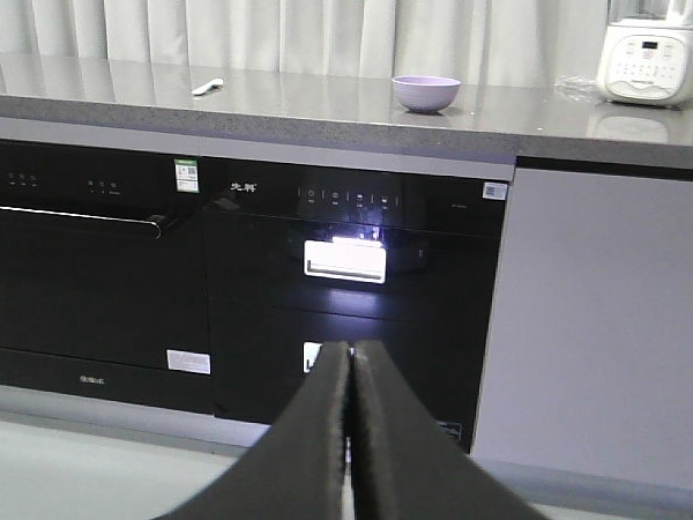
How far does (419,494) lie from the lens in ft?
0.220

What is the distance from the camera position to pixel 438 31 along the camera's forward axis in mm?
1514

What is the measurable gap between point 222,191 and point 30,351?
65.4 centimetres

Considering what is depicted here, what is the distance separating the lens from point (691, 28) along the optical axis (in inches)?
46.02

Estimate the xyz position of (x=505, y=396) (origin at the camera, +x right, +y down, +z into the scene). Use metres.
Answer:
(0.328, 0.284, 1.198)

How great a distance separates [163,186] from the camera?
44.40 inches

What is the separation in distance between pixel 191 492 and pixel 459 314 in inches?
28.16

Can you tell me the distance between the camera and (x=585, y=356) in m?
1.128

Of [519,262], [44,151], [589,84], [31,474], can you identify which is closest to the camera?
[519,262]

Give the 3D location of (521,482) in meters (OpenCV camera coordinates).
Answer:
(0.386, 0.491, 1.285)

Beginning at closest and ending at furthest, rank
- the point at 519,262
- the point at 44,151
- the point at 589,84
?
the point at 519,262, the point at 44,151, the point at 589,84

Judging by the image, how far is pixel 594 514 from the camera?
1.271 meters

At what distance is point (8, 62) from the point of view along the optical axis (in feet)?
4.950

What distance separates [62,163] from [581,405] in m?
1.148

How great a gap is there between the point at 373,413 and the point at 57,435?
1.583 m

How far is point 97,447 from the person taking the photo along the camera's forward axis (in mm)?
1407

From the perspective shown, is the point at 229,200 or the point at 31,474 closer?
the point at 229,200

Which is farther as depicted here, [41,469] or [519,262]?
[41,469]

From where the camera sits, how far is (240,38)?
5.259 ft

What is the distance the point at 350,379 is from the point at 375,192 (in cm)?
97.4

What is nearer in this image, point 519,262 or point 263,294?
point 519,262

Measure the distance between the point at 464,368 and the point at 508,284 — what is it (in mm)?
209

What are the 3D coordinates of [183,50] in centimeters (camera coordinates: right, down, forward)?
(-47.4, -60.9, 165.2)
